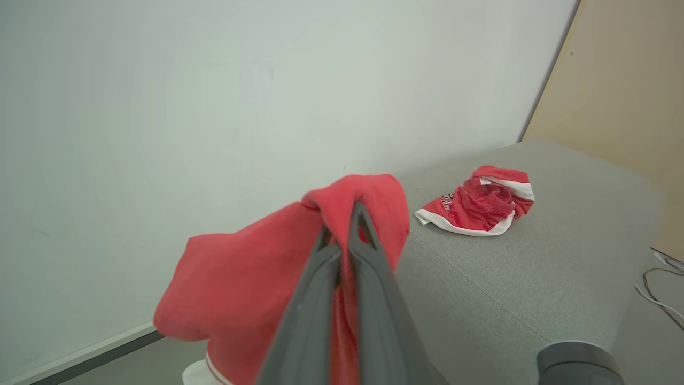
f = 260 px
(1) Is the separation between the grey seat at x=507, y=288 and the camera under 0.2 metres?
Solution: No
(2) Does the spot at pixel x=115, y=115 fall at a range of less than 0.7 metres from the camera?
Solution: Yes
(3) Answer this for the image: the spot at pixel x=437, y=35 closer to the camera than the spot at pixel x=203, y=183?
Solution: No
